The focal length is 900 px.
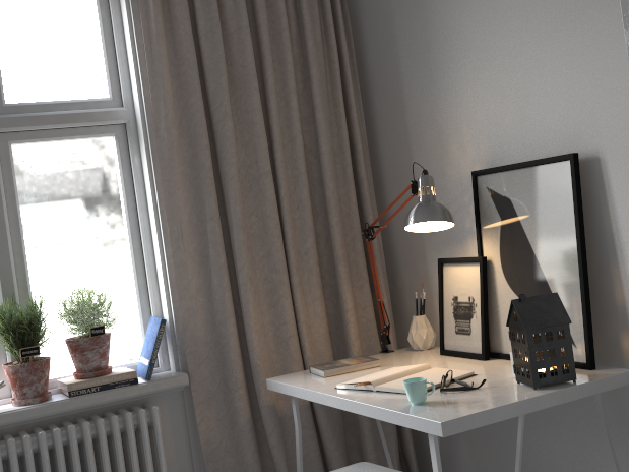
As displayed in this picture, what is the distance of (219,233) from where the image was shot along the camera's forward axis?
326cm

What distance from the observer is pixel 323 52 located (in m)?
3.52

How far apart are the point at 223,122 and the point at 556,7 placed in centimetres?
126

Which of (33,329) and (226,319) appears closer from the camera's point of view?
(33,329)

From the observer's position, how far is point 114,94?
335cm

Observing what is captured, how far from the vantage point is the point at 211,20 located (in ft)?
10.8

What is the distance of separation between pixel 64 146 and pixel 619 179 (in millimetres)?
1941

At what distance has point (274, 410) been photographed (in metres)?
3.27

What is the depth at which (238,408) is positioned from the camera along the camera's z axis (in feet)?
10.7

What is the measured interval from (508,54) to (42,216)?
1.71m

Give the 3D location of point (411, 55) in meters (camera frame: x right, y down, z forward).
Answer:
(0.36, -0.66, 3.29)

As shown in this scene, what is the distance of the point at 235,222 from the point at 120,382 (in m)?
0.68

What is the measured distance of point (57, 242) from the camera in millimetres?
3264

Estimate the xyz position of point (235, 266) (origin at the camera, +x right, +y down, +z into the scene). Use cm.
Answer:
(-29, 11, 327)

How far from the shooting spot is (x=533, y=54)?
2.69m

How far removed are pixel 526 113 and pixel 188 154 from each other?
1225 mm

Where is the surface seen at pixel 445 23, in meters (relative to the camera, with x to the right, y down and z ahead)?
(0.45, -0.73, 3.08)

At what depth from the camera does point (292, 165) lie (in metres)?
3.44

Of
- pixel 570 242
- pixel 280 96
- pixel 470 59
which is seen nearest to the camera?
pixel 570 242

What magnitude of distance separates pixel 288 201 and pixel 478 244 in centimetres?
78

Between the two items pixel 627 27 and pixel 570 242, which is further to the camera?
pixel 570 242

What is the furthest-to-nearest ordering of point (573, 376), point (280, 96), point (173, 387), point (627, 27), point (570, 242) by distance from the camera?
point (280, 96) → point (173, 387) → point (570, 242) → point (573, 376) → point (627, 27)

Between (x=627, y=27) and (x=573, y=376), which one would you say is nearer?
(x=627, y=27)
